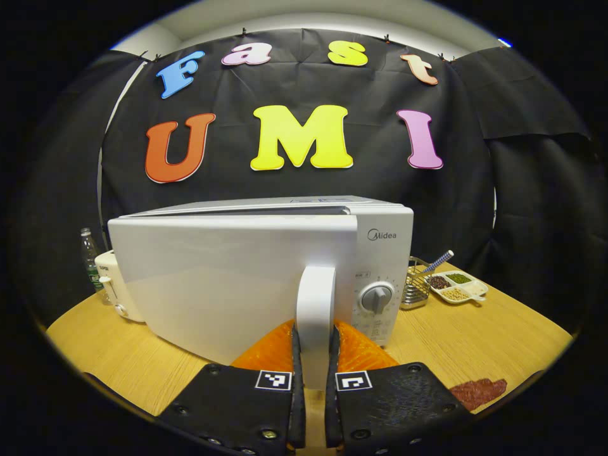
[request] Distance from camera to the surface at (x=414, y=280) minus distance to the surface at (x=360, y=280): what is it, in mm?
[reply] Roughly 143 millimetres.
[request] If you measured straight from the surface at (x=231, y=138) to the surface at (x=260, y=228) with a ruler, what would you get, in mm?
[reply] Roughly 632 millimetres.
[request] How far back from the surface at (x=360, y=297) is the surface at (x=231, y=138) along the optical axis, in mm?
[reply] Roughly 388 millimetres.
[request] Roughly how far is the surface at (x=360, y=297) from the surface at (x=360, y=280) in the actual scene, in mm?
[reply] Roughly 25 millimetres.
[request] Estimate how far from the lens the surface at (x=260, y=228) is. Report lengths in mm.
[reply] Roughly 120 millimetres.
[request] Is the distance from the camera to the surface at (x=488, y=196) smaller than the distance from the camera to the surface at (x=389, y=212)? Return a boolean.
[reply] False
